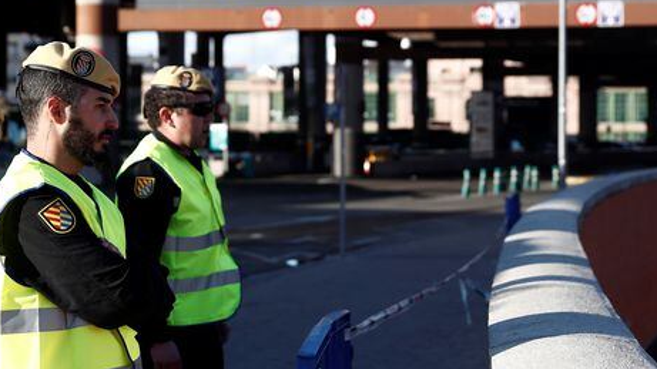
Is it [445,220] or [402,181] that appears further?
[402,181]

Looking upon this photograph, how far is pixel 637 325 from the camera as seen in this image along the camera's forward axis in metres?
14.4

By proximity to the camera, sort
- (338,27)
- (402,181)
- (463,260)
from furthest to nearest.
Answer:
(402,181)
(338,27)
(463,260)

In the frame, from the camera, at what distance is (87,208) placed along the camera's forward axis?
3824 mm

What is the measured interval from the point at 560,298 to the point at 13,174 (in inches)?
109

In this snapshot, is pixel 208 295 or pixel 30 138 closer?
pixel 30 138

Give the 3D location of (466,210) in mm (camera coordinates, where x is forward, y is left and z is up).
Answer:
(34606, -3195, -593)

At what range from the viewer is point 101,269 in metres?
3.71

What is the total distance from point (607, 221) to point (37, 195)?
36.8 feet

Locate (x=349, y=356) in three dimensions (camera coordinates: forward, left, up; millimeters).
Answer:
(5846, -83, -673)

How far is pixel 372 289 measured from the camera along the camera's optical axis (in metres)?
16.1

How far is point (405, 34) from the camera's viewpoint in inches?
1941

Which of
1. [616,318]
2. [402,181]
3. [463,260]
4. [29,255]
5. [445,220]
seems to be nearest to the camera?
[29,255]

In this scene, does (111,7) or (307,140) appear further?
(307,140)

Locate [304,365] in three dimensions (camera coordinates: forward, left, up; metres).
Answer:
(4.47, 0.07, -0.54)

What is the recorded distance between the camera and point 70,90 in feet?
12.9

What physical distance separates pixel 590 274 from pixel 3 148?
4520 cm

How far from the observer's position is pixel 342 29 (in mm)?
40591

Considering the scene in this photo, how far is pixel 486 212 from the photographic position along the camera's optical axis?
1313 inches

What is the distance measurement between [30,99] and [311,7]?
36.6 m

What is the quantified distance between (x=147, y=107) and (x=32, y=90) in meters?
2.17

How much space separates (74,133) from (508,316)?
2.24 meters

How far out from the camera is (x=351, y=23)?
40.0 meters
